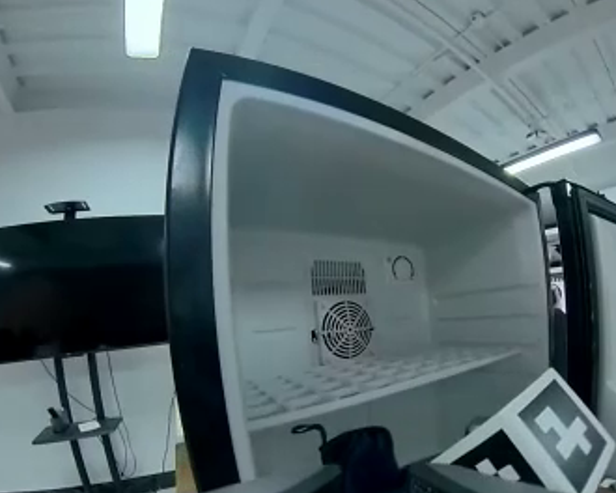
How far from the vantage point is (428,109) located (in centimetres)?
233.1

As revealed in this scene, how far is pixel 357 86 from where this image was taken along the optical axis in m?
2.313

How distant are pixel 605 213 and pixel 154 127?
2.646 meters

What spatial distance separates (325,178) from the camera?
0.260 meters

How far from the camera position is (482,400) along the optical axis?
1.066ft

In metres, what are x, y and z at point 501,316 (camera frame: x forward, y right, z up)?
(0.325, 0.267, -0.087)

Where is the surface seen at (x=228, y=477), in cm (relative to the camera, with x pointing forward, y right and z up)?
(10.8, -4.4, -10.7)

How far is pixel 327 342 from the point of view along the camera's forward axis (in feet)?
1.173

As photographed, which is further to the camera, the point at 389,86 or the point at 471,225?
the point at 389,86

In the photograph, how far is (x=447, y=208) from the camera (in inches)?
12.81

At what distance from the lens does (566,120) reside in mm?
2100

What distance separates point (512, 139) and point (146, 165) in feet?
11.053

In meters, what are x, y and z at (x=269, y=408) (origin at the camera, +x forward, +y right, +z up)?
(0.183, -0.032, -0.114)

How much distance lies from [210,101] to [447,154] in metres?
0.190

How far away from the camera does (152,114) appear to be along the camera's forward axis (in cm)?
220.0

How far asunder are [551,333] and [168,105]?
2.779 metres

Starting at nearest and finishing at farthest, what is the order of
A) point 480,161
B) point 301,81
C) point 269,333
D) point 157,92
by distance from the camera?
1. point 301,81
2. point 480,161
3. point 269,333
4. point 157,92

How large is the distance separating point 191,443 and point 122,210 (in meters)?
2.230

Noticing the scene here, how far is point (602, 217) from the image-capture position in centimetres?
27.9

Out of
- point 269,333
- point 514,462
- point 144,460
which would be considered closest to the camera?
point 514,462

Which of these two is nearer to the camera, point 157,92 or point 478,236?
point 478,236

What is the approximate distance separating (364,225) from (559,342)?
313 mm
